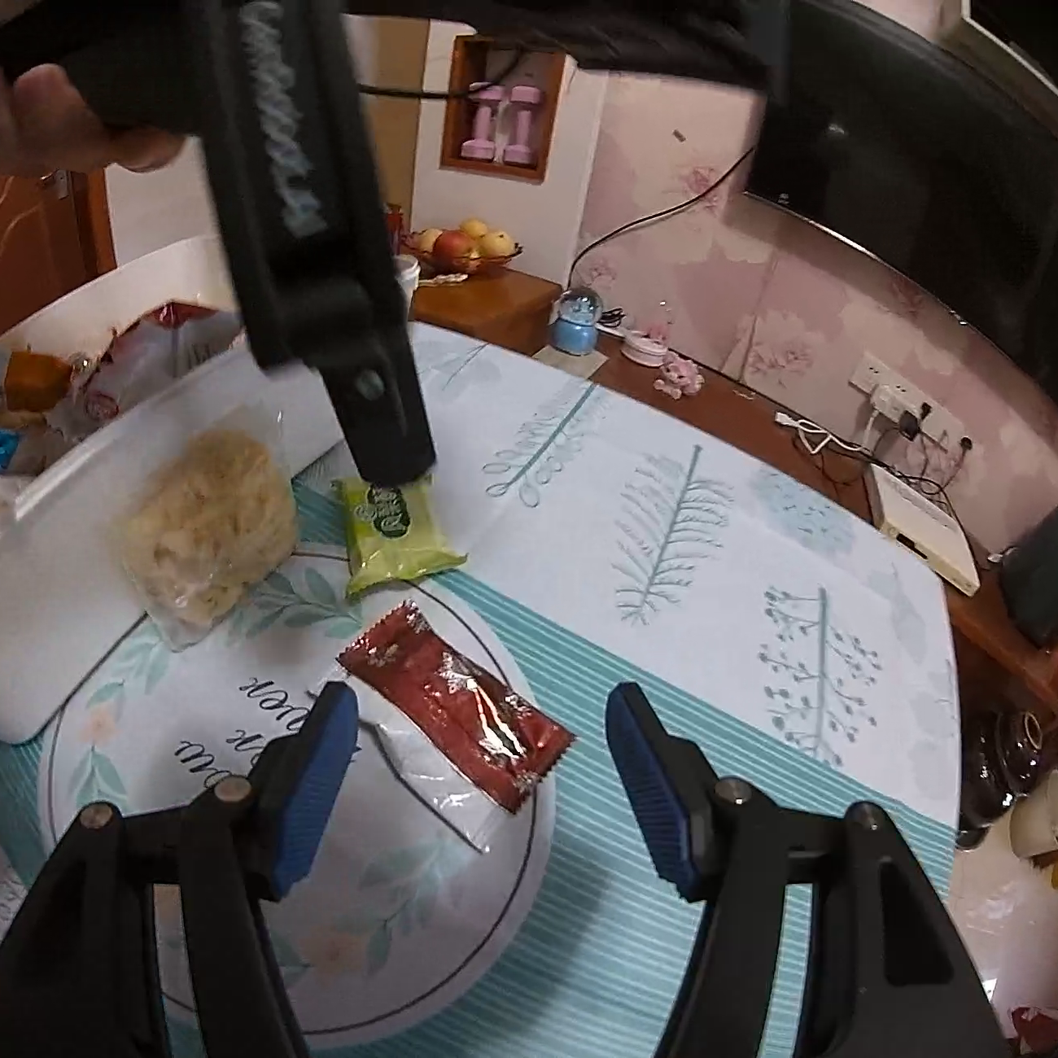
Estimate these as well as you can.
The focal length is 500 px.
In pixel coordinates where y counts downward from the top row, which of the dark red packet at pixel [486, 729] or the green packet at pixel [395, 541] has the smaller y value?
the green packet
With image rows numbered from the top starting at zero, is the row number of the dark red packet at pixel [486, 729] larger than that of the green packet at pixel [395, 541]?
yes
